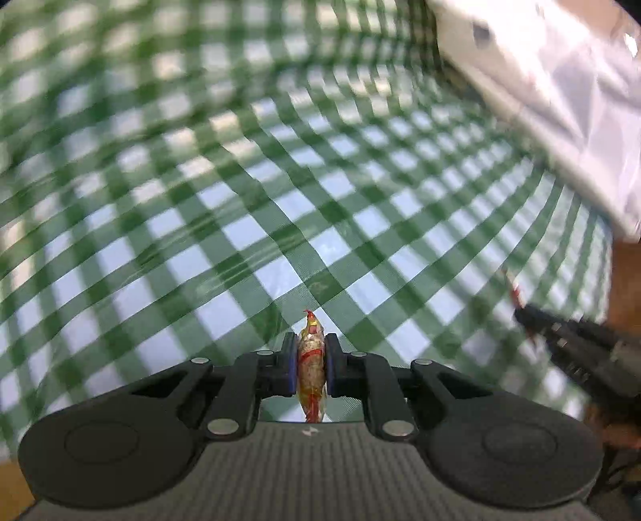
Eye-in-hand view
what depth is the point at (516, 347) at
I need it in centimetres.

It's 24.7cm away.

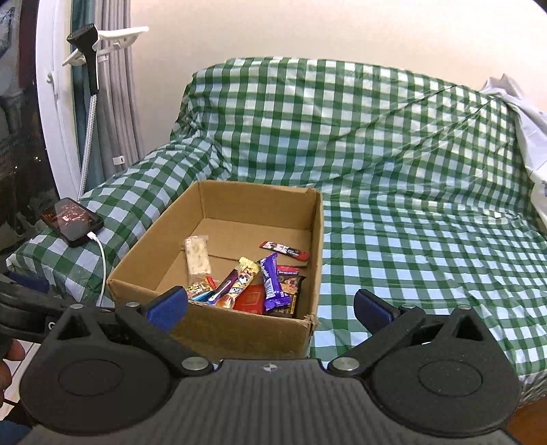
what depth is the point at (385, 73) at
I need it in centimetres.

It's 64.2cm away.

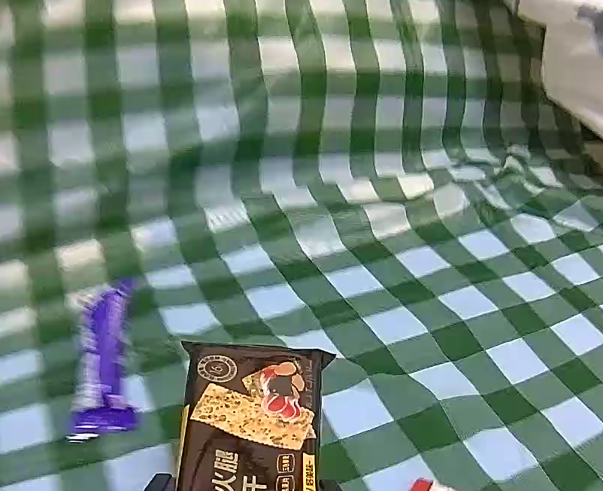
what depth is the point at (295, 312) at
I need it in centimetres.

It's 36.3cm away.

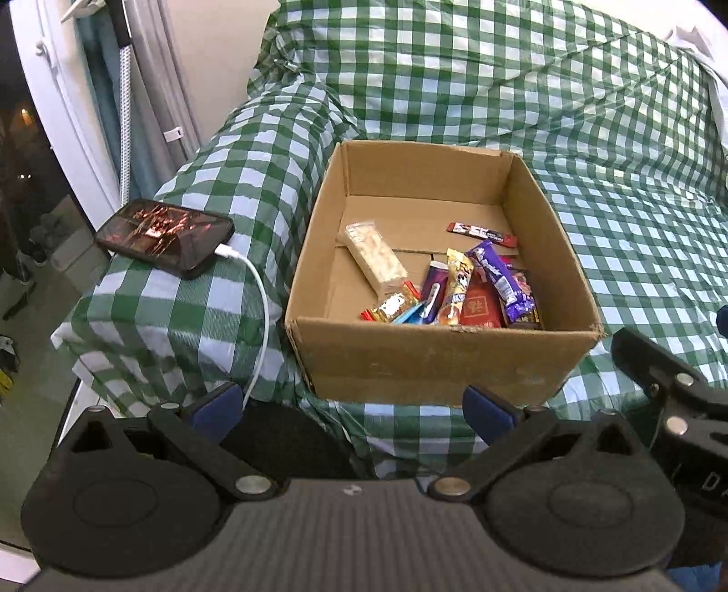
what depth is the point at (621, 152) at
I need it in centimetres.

It's 59.1cm away.

